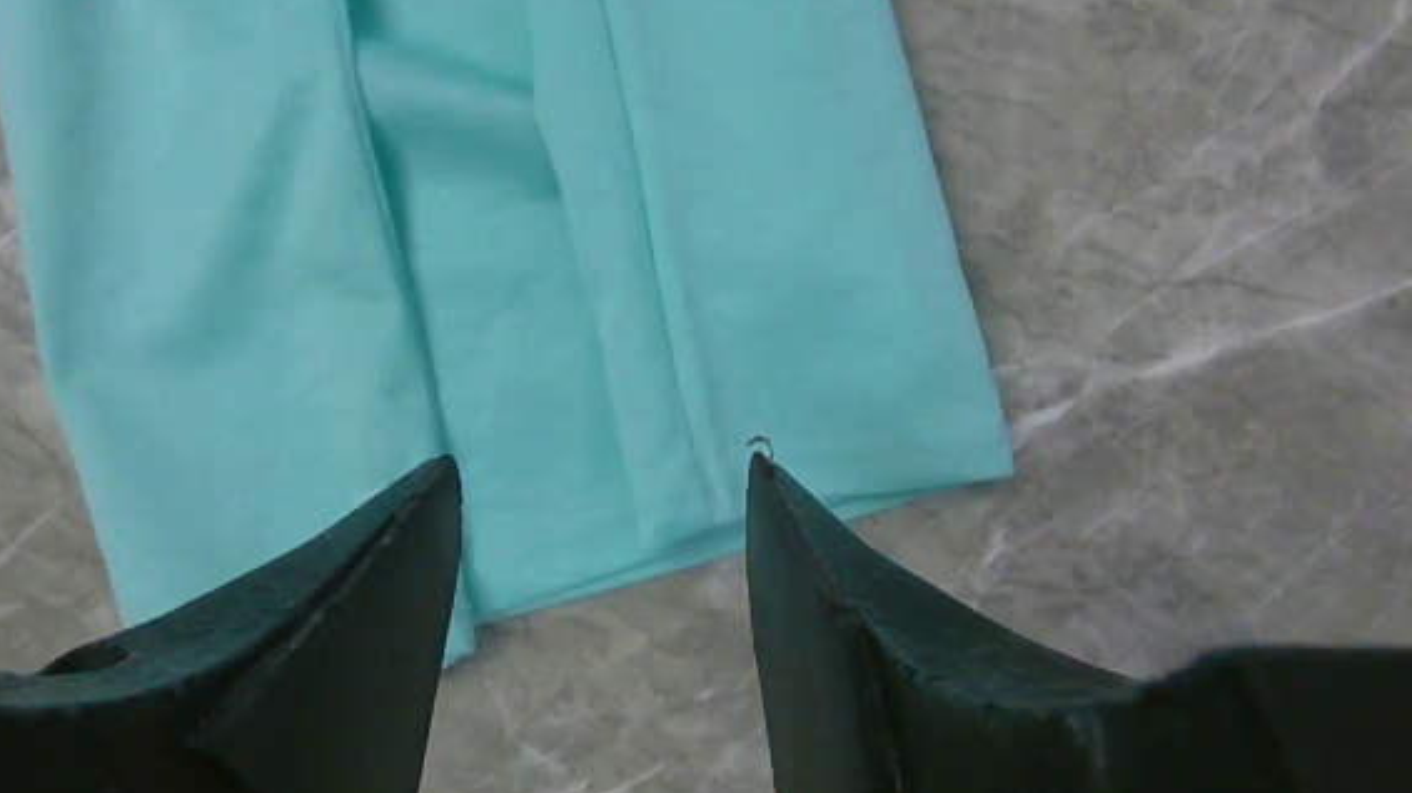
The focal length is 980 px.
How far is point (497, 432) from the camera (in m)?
0.271
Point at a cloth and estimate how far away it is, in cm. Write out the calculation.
Pixel: (460, 113)
Endpoints: (24, 247), (905, 69)
Span in the image = √((905 - 24)² + (247 - 69)²) = 899 px
Real span ≈ 25.3 cm
Distance = focal length × real span / span in the image = 980 × 25.3 / 899 = 27.6 cm
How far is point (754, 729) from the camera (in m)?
0.262
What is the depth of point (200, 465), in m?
0.280
